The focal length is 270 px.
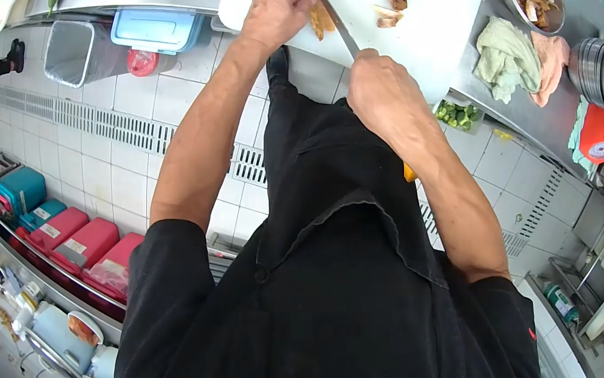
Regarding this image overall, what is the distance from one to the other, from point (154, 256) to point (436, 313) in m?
0.276

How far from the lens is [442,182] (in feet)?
0.832

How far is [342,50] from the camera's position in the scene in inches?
14.85

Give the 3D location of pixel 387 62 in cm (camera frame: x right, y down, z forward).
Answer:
(9.3, -14.1, 26.6)

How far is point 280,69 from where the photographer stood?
1129 mm

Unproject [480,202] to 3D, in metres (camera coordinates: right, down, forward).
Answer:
(0.202, 0.015, 0.259)

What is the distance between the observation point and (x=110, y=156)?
1.404 meters

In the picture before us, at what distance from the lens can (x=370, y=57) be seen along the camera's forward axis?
0.270 metres

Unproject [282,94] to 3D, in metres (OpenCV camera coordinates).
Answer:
(-0.072, -0.340, 0.931)

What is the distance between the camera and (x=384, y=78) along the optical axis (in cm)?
25.9

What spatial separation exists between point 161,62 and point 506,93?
1266 mm

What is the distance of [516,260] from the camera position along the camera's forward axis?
5.622 feet

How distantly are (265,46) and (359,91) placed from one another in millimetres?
131

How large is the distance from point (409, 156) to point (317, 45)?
23.2 centimetres

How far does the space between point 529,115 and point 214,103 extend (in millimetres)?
600

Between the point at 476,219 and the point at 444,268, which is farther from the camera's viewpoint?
the point at 444,268

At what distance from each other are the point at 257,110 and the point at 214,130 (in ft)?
3.389

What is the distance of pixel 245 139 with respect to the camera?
1.346m

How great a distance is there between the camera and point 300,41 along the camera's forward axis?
362mm
